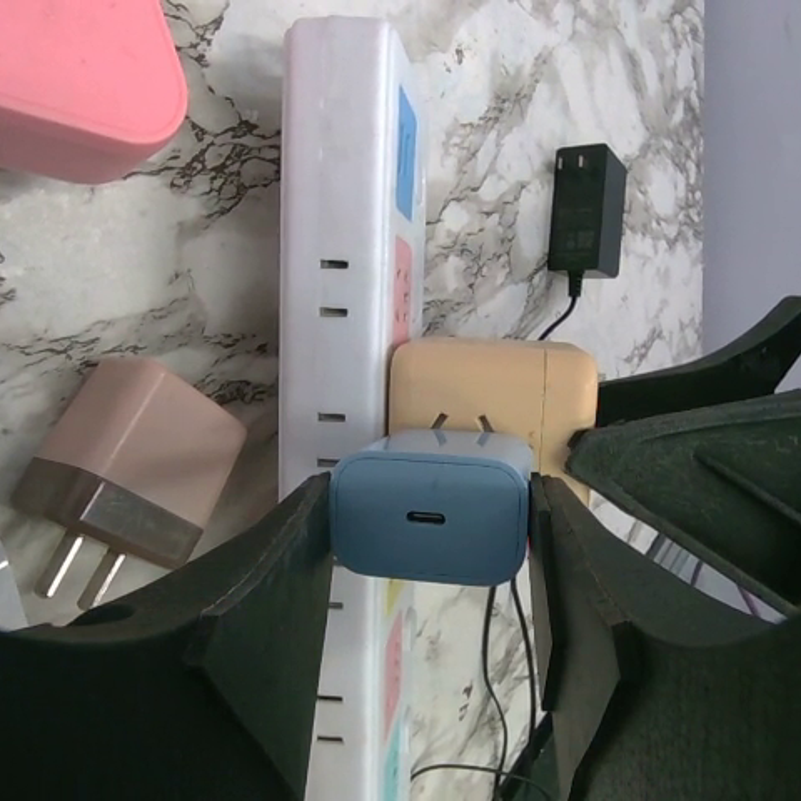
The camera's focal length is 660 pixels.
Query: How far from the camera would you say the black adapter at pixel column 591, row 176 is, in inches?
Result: Around 15.0 in.
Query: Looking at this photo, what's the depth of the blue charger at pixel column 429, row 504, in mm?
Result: Around 136 mm.
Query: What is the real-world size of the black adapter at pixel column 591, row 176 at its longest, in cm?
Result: Around 7.7 cm.
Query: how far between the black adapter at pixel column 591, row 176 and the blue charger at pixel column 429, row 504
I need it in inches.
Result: Around 11.9 in.
